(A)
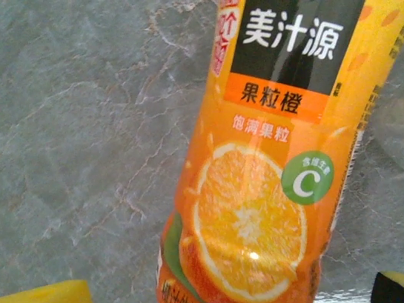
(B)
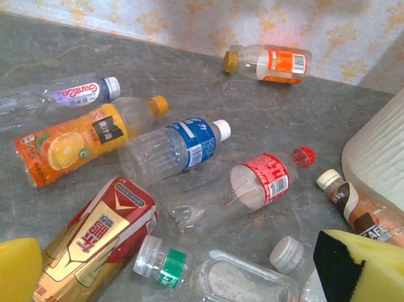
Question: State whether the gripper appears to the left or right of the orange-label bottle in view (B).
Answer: right

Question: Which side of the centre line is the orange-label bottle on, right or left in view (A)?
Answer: right

